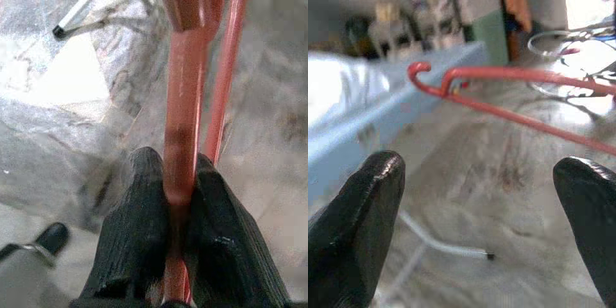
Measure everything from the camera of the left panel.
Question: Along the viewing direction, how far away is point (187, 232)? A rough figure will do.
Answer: 7 centimeters

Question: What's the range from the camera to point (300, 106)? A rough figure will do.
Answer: 99 centimeters

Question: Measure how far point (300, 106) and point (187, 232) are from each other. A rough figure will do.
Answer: 109 centimeters

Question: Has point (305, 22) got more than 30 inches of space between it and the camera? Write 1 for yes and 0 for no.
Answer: 1

